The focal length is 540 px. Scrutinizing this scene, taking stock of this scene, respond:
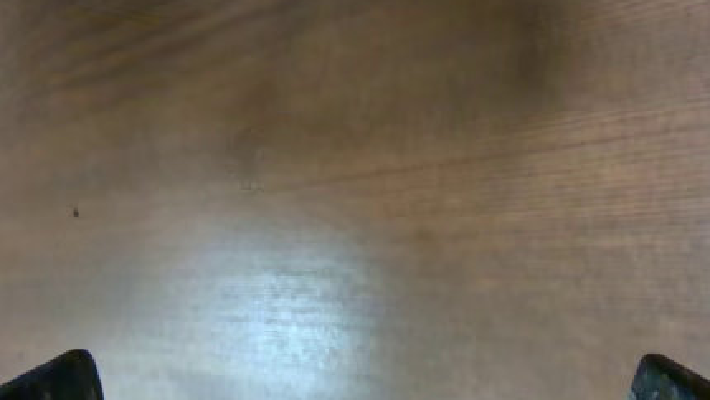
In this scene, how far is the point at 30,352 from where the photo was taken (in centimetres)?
47.6

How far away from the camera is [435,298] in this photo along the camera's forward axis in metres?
0.206

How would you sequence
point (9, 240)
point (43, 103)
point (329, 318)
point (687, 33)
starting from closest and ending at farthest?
point (687, 33) → point (329, 318) → point (43, 103) → point (9, 240)

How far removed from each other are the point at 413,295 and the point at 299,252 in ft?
0.185

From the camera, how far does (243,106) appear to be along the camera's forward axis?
225 mm

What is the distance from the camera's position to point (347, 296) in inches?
9.13

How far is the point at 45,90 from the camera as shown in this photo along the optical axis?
1.002ft

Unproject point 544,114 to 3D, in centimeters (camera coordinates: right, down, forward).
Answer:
(5.6, -2.5, 15.8)

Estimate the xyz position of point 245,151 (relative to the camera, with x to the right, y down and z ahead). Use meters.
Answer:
(-0.048, -0.021, 0.234)

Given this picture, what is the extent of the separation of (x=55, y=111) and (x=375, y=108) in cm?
21.5

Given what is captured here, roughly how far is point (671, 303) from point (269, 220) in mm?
158

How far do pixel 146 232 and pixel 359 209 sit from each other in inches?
5.87

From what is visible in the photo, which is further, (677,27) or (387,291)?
(387,291)

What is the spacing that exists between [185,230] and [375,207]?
0.397ft

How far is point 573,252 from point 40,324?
429 mm

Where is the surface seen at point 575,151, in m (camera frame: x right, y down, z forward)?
(0.065, -0.014, 0.157)

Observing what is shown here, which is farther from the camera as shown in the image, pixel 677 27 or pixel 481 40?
pixel 481 40

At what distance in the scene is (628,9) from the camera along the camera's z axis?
136mm

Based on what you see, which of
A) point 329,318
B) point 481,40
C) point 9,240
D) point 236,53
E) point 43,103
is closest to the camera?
point 481,40

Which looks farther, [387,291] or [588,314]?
[387,291]

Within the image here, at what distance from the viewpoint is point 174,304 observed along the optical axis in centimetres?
31.2

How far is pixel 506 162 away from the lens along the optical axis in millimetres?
170

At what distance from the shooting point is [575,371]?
0.184 m
